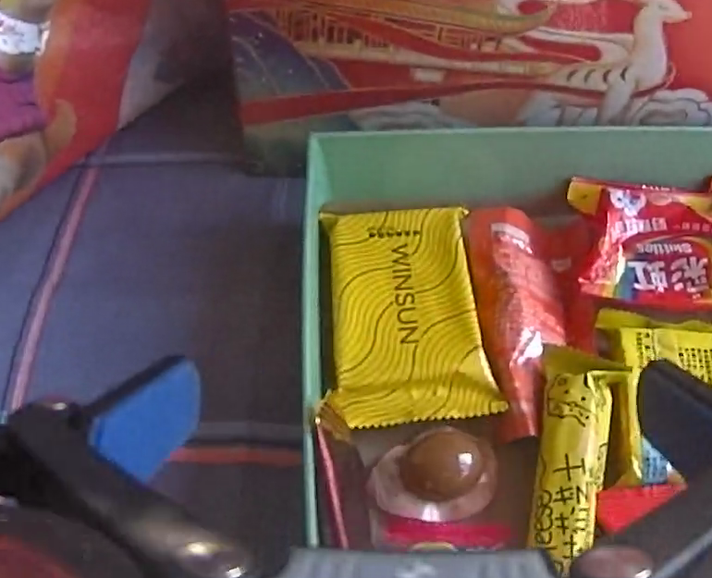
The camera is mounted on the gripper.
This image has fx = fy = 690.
Along the optical axis, what's the offset from pixel [322, 241] to pixel [300, 172]? Round it.
=> 5 centimetres
Along the optical axis, what's the offset from pixel [25, 369] to pixel [184, 195]? Round it.
=> 6 centimetres
Is the pale green box at [594, 148] more distant from the camera than 10 centimetres?
=> Yes
Can you estimate how far the pale green box at [594, 148] is from pixel [25, 369]? Round it.
=> 28 centimetres
